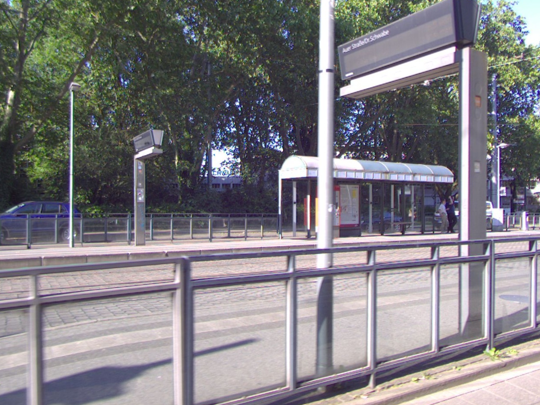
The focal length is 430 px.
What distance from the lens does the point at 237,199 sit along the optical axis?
102ft

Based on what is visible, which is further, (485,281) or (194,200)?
(194,200)

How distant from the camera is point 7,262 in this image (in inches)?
367

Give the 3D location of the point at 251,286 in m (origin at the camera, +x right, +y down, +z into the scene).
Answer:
(-0.34, 1.49, 7.97)

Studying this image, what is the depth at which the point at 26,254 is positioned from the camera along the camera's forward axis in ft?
32.0

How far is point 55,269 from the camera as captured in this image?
31.8 feet

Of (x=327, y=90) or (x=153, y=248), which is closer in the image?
(x=327, y=90)

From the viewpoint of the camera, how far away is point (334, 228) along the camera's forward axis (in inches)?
692

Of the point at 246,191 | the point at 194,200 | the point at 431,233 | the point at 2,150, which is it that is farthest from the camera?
the point at 246,191

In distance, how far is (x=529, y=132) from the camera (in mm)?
41739

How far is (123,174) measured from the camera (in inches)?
983

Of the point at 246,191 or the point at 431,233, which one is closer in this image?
the point at 431,233

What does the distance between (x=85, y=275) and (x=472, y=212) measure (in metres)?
7.62

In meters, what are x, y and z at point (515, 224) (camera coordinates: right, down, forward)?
(14.01, 1.24, 25.67)

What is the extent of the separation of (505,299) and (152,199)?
25424 mm

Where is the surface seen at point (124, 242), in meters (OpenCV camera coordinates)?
(-4.66, 1.23, 13.58)

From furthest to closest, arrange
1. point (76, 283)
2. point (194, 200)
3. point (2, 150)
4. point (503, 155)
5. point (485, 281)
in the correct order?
point (503, 155) > point (194, 200) > point (2, 150) > point (76, 283) > point (485, 281)

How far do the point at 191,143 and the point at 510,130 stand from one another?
32055 millimetres

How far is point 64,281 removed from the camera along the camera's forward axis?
27.2 ft

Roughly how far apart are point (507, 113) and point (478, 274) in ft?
153

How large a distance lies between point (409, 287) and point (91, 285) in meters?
5.54

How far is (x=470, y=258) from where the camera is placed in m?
3.72

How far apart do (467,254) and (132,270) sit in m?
7.75
